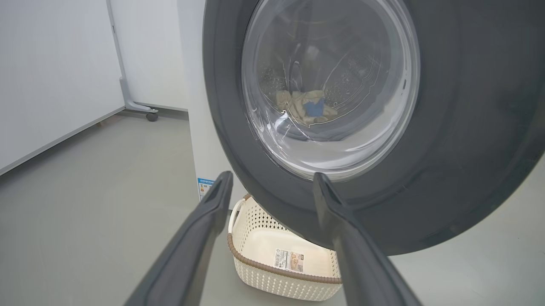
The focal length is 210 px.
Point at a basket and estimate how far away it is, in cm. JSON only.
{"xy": [267, 247], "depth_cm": 58.5}
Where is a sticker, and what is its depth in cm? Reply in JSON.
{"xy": [288, 259], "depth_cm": 56.0}
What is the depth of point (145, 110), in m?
1.204
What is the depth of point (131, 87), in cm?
117.5
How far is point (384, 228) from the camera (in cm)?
24.3
